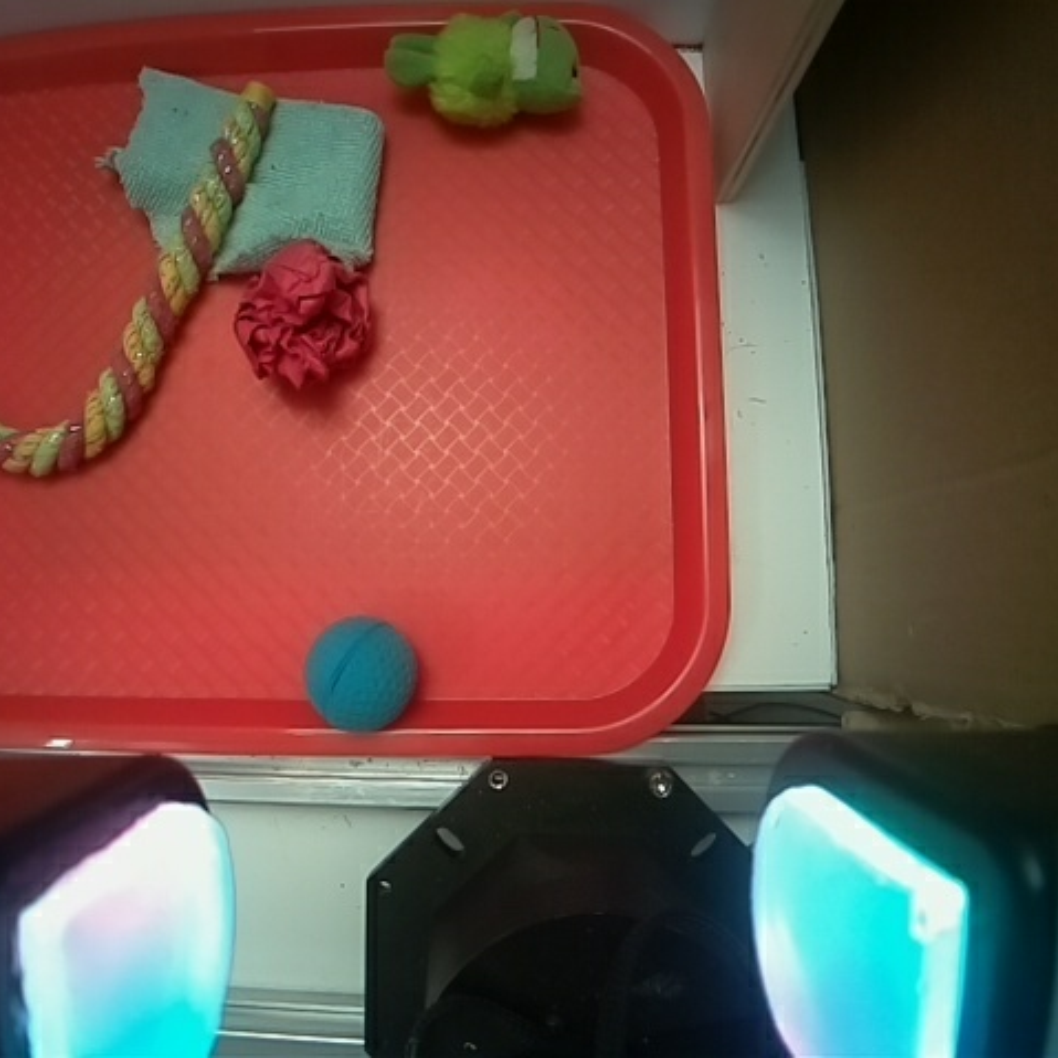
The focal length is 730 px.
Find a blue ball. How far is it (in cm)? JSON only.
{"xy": [361, 672], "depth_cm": 26.3}
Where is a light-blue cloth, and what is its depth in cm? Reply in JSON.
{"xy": [314, 175], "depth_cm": 30.0}
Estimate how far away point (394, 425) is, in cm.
30.1
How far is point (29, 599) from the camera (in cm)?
30.1
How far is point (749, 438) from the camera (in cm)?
29.8
